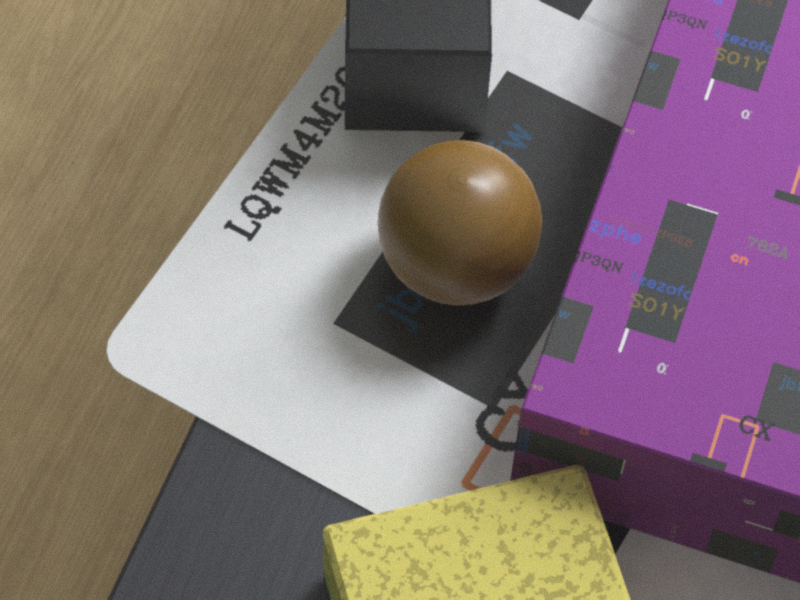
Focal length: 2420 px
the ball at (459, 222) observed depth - 80.6 cm.
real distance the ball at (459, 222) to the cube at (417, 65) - 7.1 cm.
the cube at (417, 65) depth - 84.8 cm.
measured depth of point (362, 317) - 84.8 cm.
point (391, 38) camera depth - 84.4 cm.
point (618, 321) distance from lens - 78.0 cm.
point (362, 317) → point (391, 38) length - 9.8 cm.
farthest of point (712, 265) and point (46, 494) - Point (46, 494).
